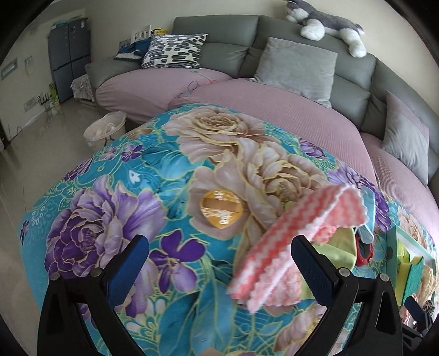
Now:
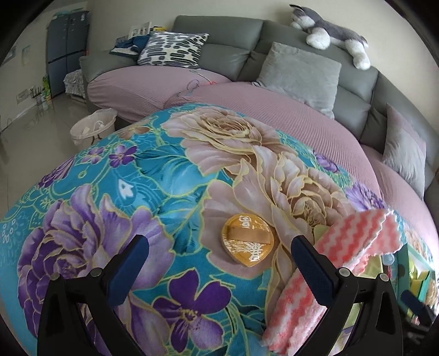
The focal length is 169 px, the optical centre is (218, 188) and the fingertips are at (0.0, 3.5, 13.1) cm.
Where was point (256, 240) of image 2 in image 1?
[226, 208]
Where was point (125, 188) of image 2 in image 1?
[134, 176]
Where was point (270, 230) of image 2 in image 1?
[240, 202]
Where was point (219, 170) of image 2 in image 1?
[205, 159]
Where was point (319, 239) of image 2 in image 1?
[285, 212]
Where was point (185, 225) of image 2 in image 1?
[177, 200]
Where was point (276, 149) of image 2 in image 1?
[259, 140]
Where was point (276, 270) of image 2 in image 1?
[246, 235]
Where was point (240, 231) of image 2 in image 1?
[214, 202]
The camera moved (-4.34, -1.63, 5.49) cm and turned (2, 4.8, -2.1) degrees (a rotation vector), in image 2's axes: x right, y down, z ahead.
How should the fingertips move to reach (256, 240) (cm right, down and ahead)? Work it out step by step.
Same point in image 1: (226, 208)
Lens distortion: small
Corrected for the turn = (226, 208) rotated by (-2, -4.8, 2.1) degrees = (211, 214)
Shift in x = 211 − 256 = -45 px
Pixels from centre = 211 − 218 = -7 px
Depth = (focal length × move right − pixels from centre × move ahead) / shift = (169 × (-4.34) − (-7) × 5.49) / (-45) = (-733.46 − (-38.43)) / (-45) = -695.03 / (-45) = 15.4 cm
Right of the camera ≈ 3.6 cm
Down from the camera ≈ 4.9 cm
From the fingertips = (right, down, depth) − fingertips = (3.6, 4.9, 15.4) − (0.0, 3.5, 13.1) = (3.6, 1.4, 2.3) cm
Between the fingers? no
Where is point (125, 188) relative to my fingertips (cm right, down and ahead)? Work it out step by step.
Same point in image 1: (134, 176)
Lens distortion: too large to triangulate
Depth by eye ≈ 17.2 cm
Right of the camera ≈ -10.6 cm
Down from the camera ≈ -0.1 cm
From the fingertips = (right, down, depth) − fingertips = (-10.6, -0.1, 17.2) − (0.0, 3.5, 13.1) = (-10.6, -3.6, 4.1) cm
Between the fingers? no
